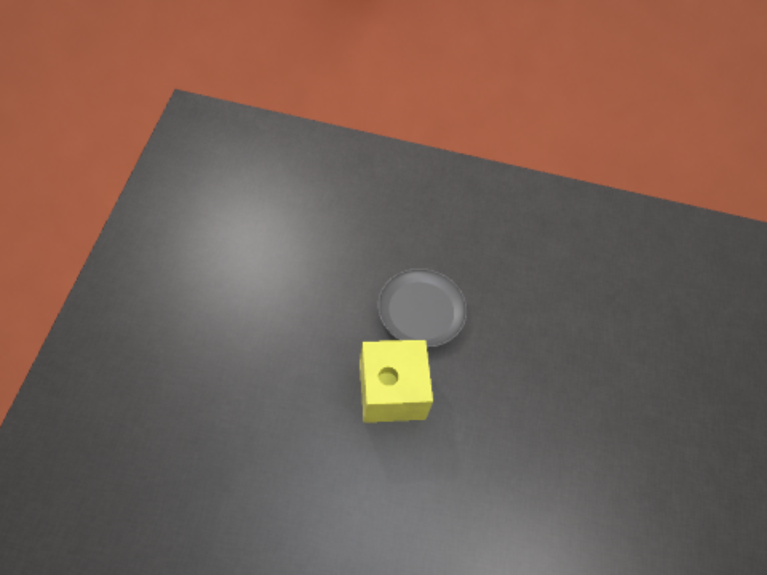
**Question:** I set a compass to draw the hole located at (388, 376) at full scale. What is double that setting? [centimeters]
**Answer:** 3 centimetres

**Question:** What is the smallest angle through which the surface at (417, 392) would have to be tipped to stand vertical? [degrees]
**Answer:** 90 degrees

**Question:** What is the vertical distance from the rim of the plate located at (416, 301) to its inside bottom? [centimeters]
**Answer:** 1 centimetre

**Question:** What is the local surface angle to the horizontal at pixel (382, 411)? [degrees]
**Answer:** 89 degrees

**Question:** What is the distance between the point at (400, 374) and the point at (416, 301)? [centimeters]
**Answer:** 17 centimetres

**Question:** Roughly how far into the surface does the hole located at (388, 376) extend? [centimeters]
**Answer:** 2 centimetres

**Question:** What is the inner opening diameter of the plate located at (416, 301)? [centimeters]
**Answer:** 13 centimetres

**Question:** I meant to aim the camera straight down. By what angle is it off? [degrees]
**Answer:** 31 degrees

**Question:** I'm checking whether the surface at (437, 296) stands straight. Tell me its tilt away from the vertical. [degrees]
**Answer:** 89 degrees

